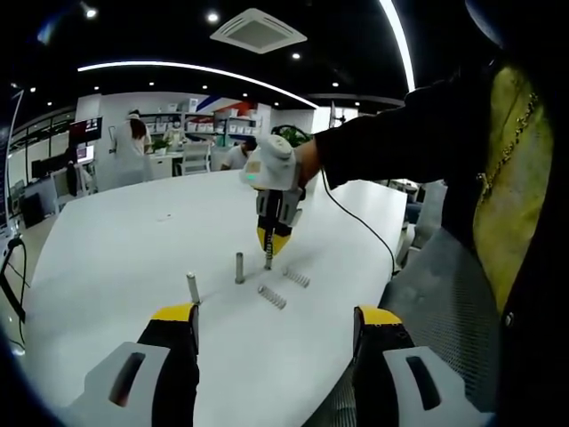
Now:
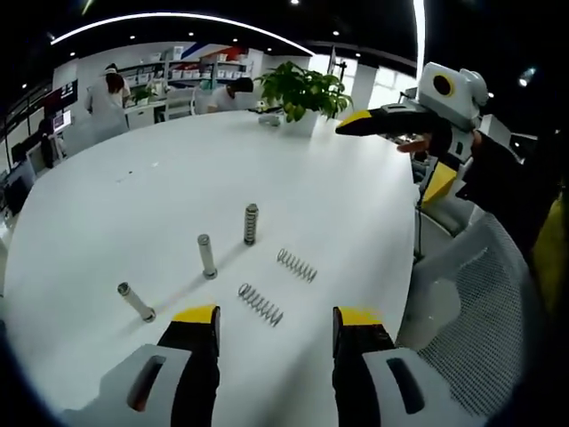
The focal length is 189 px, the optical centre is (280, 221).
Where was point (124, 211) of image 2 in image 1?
[172, 241]
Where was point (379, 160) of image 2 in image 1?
[372, 206]
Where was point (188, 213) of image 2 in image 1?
[222, 246]
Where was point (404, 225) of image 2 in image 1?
[384, 253]
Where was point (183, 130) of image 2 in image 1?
[207, 185]
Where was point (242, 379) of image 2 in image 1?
[259, 337]
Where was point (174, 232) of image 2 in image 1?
[214, 257]
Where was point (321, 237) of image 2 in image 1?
[314, 262]
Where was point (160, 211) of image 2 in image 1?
[201, 244]
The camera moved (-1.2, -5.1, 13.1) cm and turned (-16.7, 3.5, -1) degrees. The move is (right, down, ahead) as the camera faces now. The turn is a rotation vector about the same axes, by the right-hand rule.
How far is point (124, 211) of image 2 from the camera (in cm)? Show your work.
In image 1: (172, 241)
Lens distortion: too large to triangulate
Depth by eye ≈ 24.4 cm
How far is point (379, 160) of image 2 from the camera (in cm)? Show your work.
In image 1: (372, 206)
Lens distortion: too large to triangulate
Depth by eye ≈ 71.2 cm
